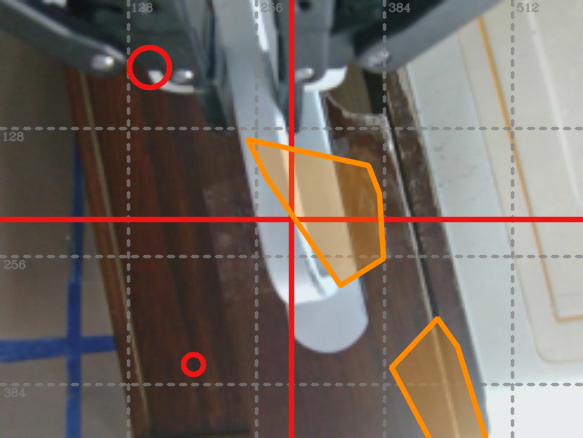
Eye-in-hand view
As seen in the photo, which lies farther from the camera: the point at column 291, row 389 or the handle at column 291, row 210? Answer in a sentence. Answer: That's the point at column 291, row 389.
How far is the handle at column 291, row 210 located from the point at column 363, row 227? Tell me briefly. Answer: Roughly 1.9 inches.
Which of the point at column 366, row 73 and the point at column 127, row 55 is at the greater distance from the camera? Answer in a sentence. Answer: The point at column 366, row 73 is deeper.
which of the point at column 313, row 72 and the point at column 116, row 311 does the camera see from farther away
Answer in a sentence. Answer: The point at column 116, row 311 is the more distant one.
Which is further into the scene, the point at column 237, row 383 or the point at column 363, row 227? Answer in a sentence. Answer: The point at column 237, row 383 is the more distant one.
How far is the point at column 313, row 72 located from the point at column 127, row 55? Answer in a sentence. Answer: It's about 1.8 inches.
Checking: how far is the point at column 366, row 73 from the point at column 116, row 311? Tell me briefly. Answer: Straight line: 8.0 inches.
